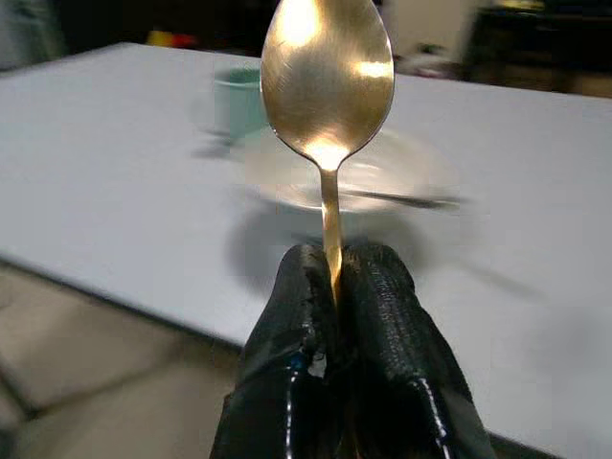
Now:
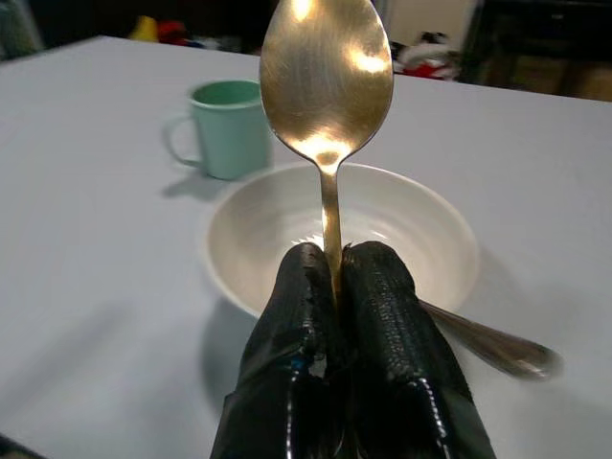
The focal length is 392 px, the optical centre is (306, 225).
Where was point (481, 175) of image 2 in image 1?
[464, 146]
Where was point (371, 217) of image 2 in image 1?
[366, 162]
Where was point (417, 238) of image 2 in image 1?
[403, 175]
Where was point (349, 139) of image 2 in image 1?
moved
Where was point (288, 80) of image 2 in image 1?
moved
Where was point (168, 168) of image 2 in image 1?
[193, 138]
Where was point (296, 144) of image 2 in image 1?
moved
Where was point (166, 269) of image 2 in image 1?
[197, 205]
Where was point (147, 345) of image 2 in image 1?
[185, 252]
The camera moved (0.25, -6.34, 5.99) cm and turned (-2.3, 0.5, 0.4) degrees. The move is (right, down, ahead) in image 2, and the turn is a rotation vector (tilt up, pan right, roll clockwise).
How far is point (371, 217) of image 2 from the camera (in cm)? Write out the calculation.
Same point in image 1: (366, 162)
Lens distortion: small
Without the rotation = (366, 162) rotated by (2.3, -0.5, -0.4) degrees = (362, 145)
Parallax in y = 145 - 217 = -72 px
Pixels from centre = 145 - 225 = -80 px
Depth = (focal length × move down - pixels from centre × move ahead) / parallax = (392 × (-6.34) - (-80) × 5.99) / (-72) = (-2485.28 - (-479.2)) / (-72) = -2006.08 / (-72) = 27.9 cm
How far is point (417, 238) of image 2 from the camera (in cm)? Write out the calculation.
Same point in image 1: (403, 175)
Lens distortion: small
Without the rotation = (403, 175) rotated by (2.3, -0.5, -0.4) degrees = (400, 158)
Parallax in y = 158 - 238 = -80 px
Pixels from centre = 158 - 225 = -67 px
Depth = (focal length × move down - pixels from centre × move ahead) / parallax = (392 × (-6.34) - (-67) × 5.99) / (-80) = (-2485.28 - (-401.33)) / (-80) = -2083.95 / (-80) = 26.0 cm
